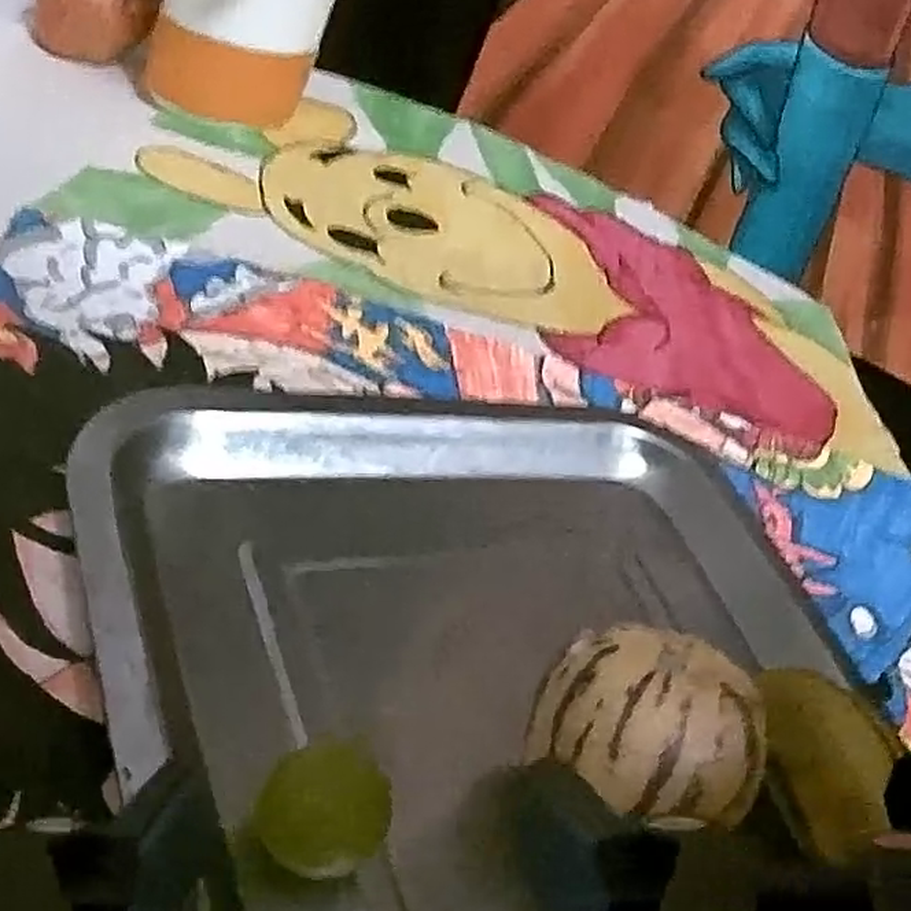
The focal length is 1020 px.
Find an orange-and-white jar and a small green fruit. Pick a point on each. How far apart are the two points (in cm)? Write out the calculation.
Orange-and-white jar: pixel (254, 24), depth ≈ 41.6 cm
Small green fruit: pixel (325, 808), depth ≈ 18.5 cm
Offset across the image ≈ 28.5 cm
Depth offset = 41.6 - 18.5 = 23.1 cm
Total distance = sqrt(offset across the image^2 + depth offset^2) = sqrt(28.5^2 + 23.1^2) = 36.7 cm
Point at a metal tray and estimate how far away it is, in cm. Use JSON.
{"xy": [357, 463], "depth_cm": 28.7}
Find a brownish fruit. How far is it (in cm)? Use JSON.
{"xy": [96, 6], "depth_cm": 44.2}
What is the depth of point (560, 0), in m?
0.66
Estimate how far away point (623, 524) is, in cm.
30.5
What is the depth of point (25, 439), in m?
0.26
